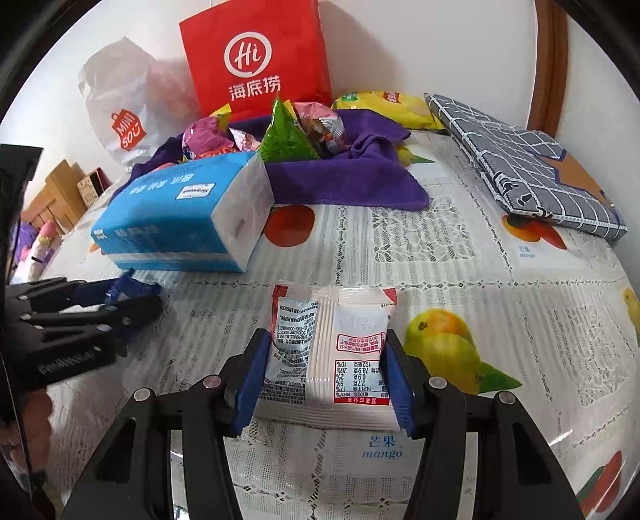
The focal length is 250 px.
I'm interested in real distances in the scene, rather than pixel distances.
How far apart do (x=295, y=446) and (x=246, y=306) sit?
0.09 m

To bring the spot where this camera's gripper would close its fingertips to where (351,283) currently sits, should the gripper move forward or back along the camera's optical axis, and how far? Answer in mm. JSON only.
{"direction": "forward", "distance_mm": 22}

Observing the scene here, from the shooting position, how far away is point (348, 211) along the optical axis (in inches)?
7.75

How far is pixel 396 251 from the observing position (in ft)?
0.54

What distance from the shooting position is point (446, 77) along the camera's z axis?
1.053 ft

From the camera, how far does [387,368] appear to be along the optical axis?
0.313ft

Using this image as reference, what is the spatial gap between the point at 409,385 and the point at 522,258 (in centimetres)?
15.1

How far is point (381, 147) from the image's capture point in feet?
0.68

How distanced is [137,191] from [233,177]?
102mm

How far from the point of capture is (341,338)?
106 mm

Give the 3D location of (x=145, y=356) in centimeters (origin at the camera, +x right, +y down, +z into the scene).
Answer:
(-11.8, 5.5, 12.4)

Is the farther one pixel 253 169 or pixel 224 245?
pixel 253 169

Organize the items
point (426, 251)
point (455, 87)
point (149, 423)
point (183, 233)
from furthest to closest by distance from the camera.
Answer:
point (455, 87) > point (426, 251) > point (183, 233) > point (149, 423)

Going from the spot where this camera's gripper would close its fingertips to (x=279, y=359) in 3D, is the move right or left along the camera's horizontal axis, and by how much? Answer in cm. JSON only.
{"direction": "left", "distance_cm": 2.1}

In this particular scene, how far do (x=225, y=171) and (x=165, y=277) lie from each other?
0.322ft

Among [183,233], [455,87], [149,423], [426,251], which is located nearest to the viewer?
[149,423]

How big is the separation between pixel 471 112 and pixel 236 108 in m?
0.44

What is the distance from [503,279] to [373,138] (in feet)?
0.54

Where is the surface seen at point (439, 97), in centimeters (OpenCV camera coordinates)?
(21.8, -33.5, 34.5)

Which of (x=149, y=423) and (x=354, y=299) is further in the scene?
(x=354, y=299)

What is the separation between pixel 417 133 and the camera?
311 mm

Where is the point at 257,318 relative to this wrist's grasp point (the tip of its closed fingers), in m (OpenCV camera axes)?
(-0.041, -0.009, 0.012)

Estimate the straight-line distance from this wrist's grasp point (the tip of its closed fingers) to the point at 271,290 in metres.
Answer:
0.05

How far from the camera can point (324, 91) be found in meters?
0.31

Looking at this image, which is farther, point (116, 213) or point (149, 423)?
point (116, 213)

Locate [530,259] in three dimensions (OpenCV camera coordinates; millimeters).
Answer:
(159, -10, 142)

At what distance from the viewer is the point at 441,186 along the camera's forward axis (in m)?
0.21
